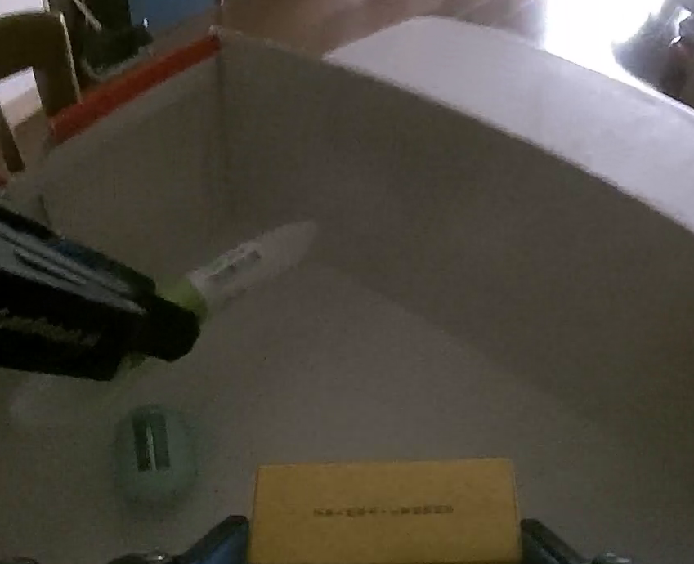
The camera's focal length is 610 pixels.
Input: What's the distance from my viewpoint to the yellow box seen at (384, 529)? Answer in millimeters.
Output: 126 mm
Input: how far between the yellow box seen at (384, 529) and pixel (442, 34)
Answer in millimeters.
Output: 461 mm
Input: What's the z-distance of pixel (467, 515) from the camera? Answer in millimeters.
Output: 127 mm
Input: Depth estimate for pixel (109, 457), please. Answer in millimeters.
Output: 228 mm
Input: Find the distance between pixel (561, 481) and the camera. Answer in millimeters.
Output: 222 mm
